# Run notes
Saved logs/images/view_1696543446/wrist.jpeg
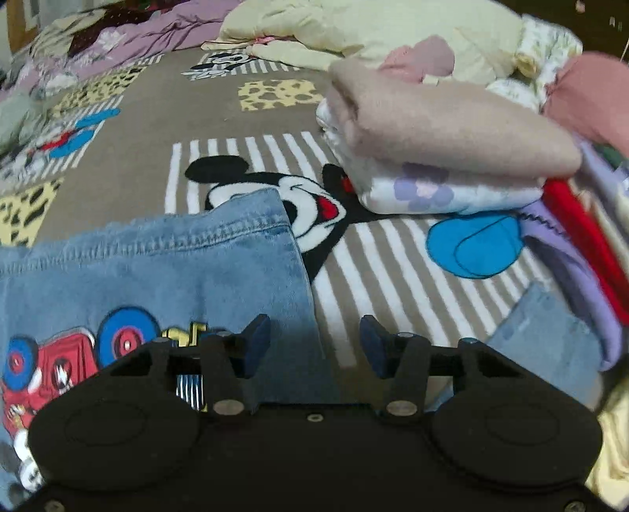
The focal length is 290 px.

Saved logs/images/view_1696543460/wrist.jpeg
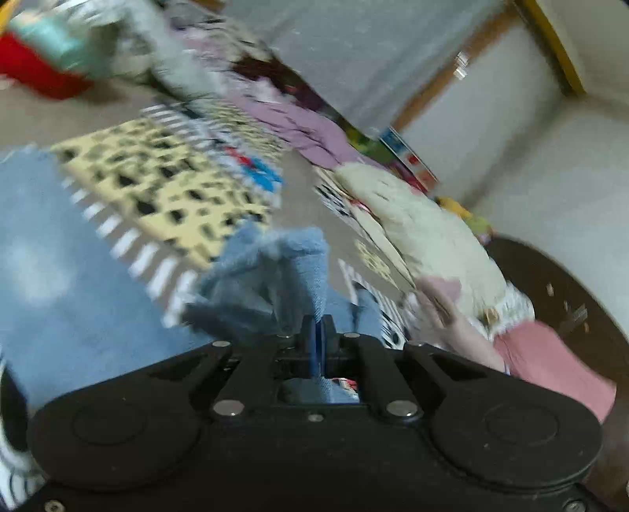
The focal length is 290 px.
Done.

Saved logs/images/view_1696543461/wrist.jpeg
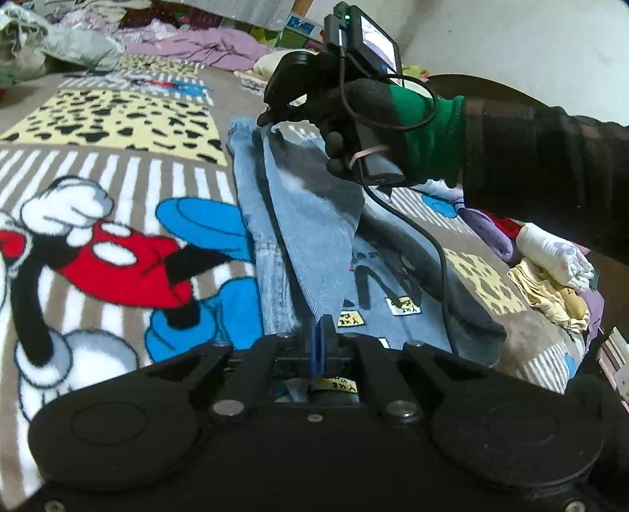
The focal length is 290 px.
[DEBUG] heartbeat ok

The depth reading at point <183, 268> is 17.2 centimeters.
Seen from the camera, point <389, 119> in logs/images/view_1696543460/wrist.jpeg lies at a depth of 150.8 centimeters.
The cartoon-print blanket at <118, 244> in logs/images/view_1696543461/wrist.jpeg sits 15.8 centimeters from the camera.
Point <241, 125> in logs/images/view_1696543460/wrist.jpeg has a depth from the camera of 84.7 centimeters.
